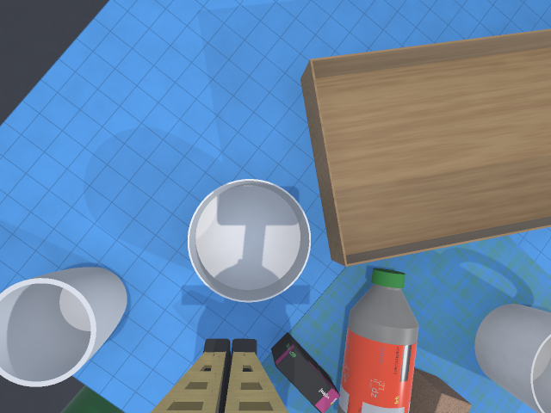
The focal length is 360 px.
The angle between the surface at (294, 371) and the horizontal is 0°.
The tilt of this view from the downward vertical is 6°.
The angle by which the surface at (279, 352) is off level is 90°.
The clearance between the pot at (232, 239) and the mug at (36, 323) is 7.0 cm.
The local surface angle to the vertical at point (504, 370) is 2°.
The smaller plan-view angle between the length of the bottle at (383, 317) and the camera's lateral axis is 83°.
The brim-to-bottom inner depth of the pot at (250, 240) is 3.8 cm.
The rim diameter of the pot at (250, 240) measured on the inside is 10.6 cm.
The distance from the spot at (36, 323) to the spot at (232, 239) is 18.0 cm.
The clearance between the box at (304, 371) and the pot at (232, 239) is 4.9 cm.
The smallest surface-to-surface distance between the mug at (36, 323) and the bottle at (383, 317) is 20.8 cm.
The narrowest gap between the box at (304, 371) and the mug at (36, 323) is 14.3 cm.
